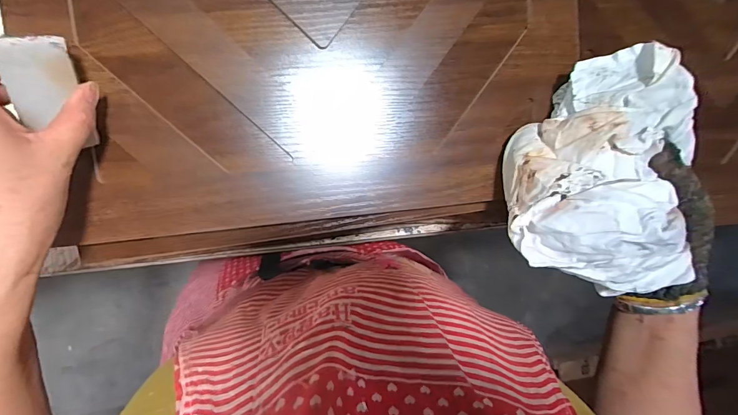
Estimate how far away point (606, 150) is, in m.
0.25
